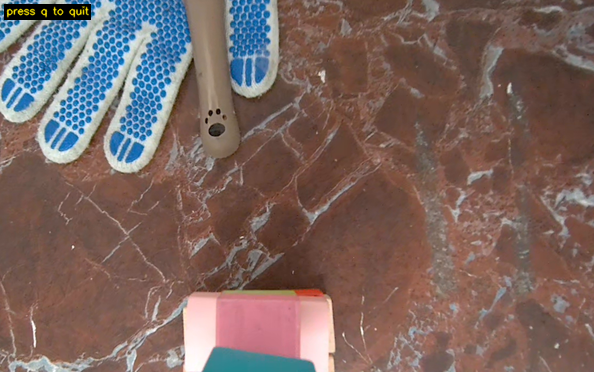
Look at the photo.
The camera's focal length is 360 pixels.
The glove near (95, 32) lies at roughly 198 mm from the camera.
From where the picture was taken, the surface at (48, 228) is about 188 mm away.
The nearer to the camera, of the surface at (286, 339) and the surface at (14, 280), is the surface at (286, 339).
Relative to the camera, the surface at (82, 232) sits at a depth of 189 mm.
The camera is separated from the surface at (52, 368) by 179 mm.
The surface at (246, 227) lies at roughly 197 mm from the camera.
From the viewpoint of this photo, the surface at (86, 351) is 181 mm away.
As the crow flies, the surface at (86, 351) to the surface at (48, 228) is 67 mm.
